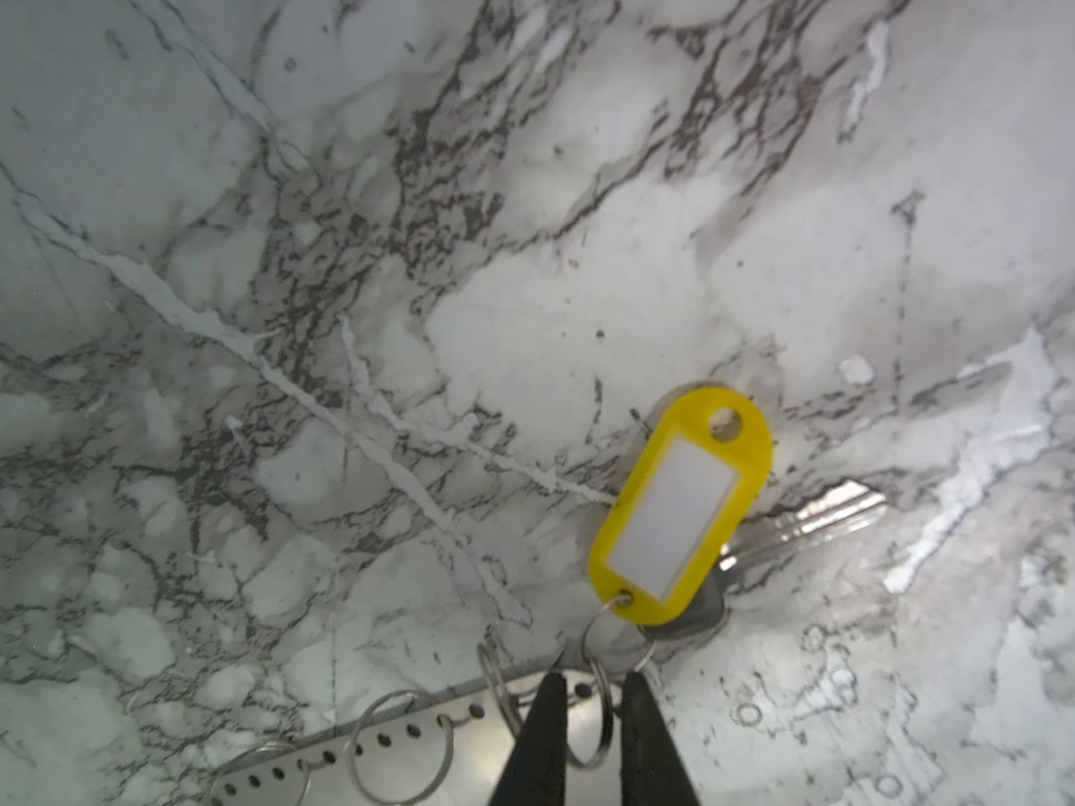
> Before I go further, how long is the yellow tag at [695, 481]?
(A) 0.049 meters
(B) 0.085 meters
(A)
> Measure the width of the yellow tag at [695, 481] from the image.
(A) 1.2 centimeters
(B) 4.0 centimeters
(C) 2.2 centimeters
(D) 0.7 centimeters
(C)
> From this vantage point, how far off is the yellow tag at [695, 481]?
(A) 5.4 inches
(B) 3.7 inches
(B)
